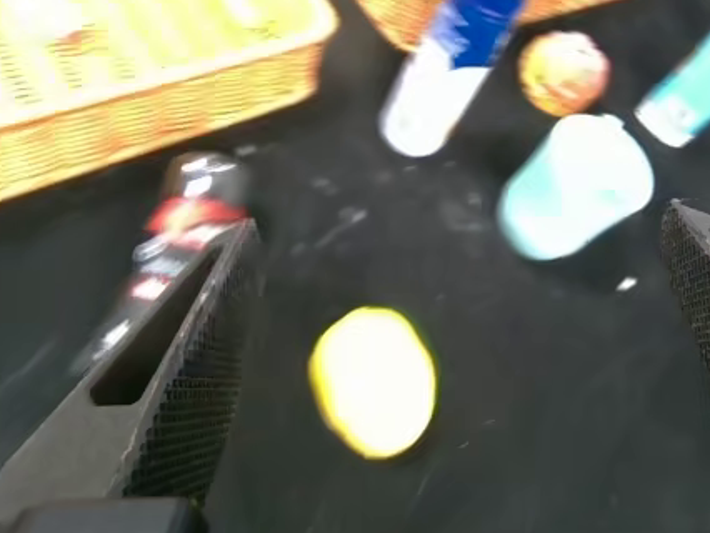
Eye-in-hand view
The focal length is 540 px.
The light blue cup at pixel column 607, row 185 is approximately 2.8in in width.
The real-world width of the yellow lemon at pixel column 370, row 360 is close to 2.6in.
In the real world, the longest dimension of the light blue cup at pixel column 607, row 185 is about 4.5in.
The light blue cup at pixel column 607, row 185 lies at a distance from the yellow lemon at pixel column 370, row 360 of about 8.8in.
